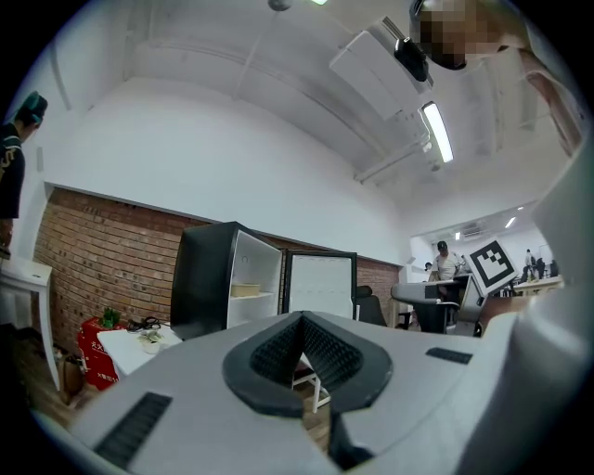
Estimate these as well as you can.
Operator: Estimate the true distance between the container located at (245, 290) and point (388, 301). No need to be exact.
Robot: 3.0 metres
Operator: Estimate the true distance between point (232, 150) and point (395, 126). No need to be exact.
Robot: 2.4 metres
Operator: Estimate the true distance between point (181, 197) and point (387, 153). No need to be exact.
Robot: 3.0 metres
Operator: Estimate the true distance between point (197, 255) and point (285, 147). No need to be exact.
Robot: 1.6 metres
